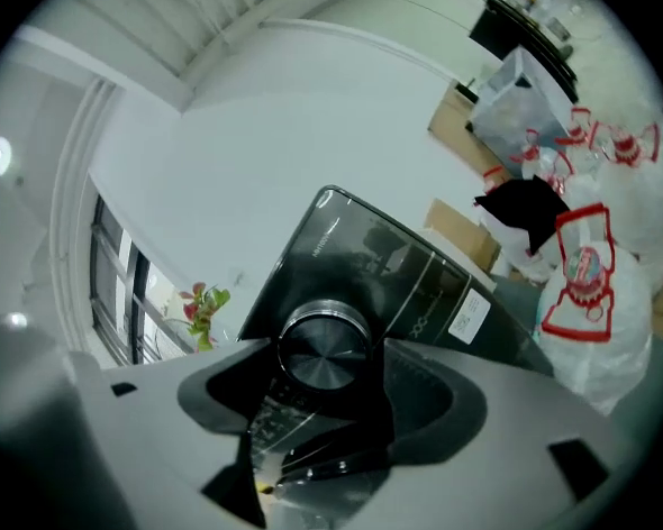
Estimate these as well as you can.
Does the round dial at pixel (323,337) or the point at (434,180) sit farther from the camera? Reply in plain English. In this photo, of the round dial at pixel (323,337) and the point at (434,180), the more distant one is the point at (434,180).
Estimate, in the real 3D scene, the distance from the point at (225,115) to the round dial at pixel (323,337). Roughly is fine. Reply in plain English. A string stretched from the point at (225,115) to the round dial at pixel (323,337) would measure 1.43 metres.
From this vantage point, how far off is the point at (329,143)? Roughly is fine. Reply in plain English. Along the camera's viewing axis, the point at (329,143) is 0.81 metres out.
Checking: how far is the point at (243,230) from the point at (434,180)? Roughly is fine. Reply in plain English. Taking depth into account, the point at (243,230) and the point at (434,180) are 1.13 metres apart.
Let me know the depth of the point at (243,230). Roughly is fine. Reply in plain English. The camera sees the point at (243,230) at a depth of 0.91 metres.
Say how much deeper the point at (225,115) sits than the point at (336,283). Roughly is fine. Reply in plain English. Subtracting the depth of the point at (336,283) from that of the point at (225,115) gives 0.66 metres.
How far away does the point at (217,164) sit from the point where this was shot? Roughly is fine. Reply in plain English. The camera depth at the point at (217,164) is 0.84 metres.
Judging from the image, how far is the point at (209,125) from the point at (336,283)? Roughly is fine. Reply in plain English. The segment joining the point at (209,125) and the point at (336,283) has a length of 1.45 metres.
